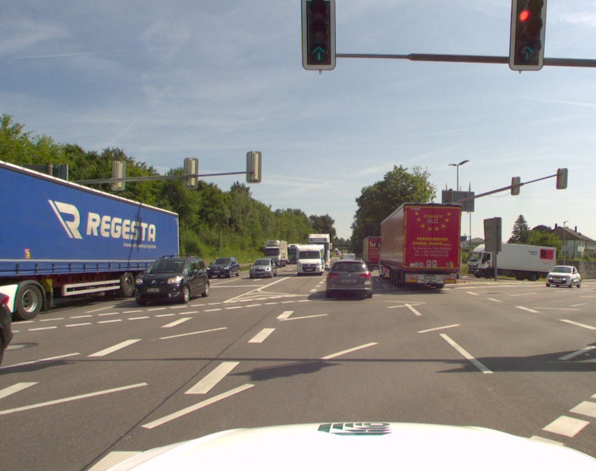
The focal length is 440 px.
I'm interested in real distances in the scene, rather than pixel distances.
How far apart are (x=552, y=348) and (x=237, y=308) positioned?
8866 mm

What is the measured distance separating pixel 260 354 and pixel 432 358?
2.66 metres

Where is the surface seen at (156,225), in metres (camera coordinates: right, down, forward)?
(-6.42, -0.43, 21.42)

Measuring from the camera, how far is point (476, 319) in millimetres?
10382

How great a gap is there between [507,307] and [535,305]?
5.47ft

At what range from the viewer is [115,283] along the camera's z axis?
18.5 meters

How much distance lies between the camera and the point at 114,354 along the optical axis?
24.6ft

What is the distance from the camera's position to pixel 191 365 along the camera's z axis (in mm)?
6468

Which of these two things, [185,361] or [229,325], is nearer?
[185,361]

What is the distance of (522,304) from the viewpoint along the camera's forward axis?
1402 cm

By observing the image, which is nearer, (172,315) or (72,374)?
(72,374)

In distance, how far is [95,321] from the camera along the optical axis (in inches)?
458

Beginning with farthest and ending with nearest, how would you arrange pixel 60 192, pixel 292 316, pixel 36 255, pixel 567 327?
1. pixel 60 192
2. pixel 36 255
3. pixel 292 316
4. pixel 567 327

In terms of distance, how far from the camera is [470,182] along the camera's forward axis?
57806 mm

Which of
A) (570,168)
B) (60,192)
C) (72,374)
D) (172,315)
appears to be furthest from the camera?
(570,168)

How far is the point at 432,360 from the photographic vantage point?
6283 millimetres

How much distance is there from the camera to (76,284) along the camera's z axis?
15.8 metres

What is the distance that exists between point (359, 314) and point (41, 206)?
9.47 metres

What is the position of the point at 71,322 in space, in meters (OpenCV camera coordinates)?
(-5.56, 2.18, 11.63)

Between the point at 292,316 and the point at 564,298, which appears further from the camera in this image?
the point at 564,298

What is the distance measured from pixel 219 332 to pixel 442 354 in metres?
4.59

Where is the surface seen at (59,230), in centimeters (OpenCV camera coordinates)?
(-706, -12, 1420)

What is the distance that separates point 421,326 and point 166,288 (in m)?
9.37
